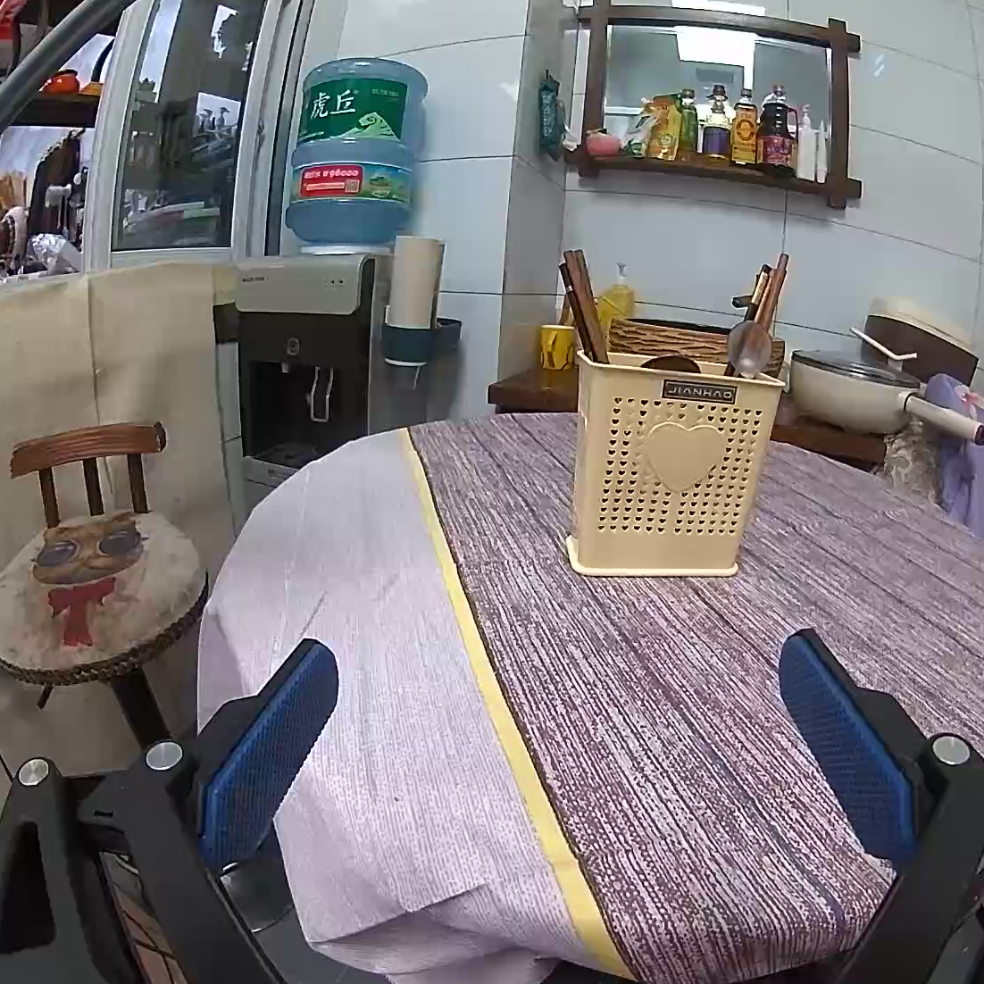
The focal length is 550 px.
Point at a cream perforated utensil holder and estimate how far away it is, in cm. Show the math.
Location: (671, 471)
Opposite edges: (576, 462), (759, 473)
Apparent span = sqrt((759 - 576)^2 + (473 - 462)^2) = 183 px
Real span ≈ 13.3 cm
Distance from the camera = focal length * real span / apparent span = 550 * 13.3 / 183 = 40.0 cm
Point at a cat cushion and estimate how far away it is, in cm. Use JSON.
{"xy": [95, 579], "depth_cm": 45.0}
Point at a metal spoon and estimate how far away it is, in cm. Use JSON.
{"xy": [751, 346], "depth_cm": 40.4}
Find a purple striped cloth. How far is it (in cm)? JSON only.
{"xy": [734, 668], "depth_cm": 30.1}
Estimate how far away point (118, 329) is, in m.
0.67
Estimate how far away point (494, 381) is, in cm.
113.3
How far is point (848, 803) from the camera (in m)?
0.07
